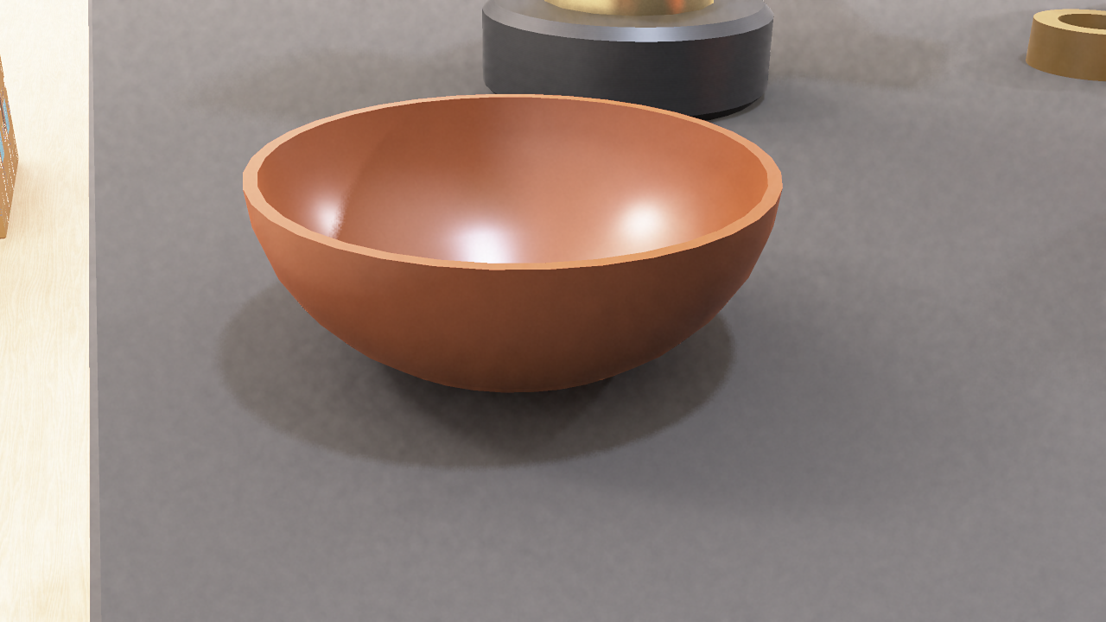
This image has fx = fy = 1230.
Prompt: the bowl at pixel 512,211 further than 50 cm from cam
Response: No.

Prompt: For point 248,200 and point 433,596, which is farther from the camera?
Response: Point 248,200.

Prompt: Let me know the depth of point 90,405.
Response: 25.7 cm.

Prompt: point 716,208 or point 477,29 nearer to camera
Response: Point 716,208.

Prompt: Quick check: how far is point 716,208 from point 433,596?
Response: 12.9 cm.

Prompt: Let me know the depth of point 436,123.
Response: 31.3 cm.

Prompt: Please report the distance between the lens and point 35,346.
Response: 181.8 cm.

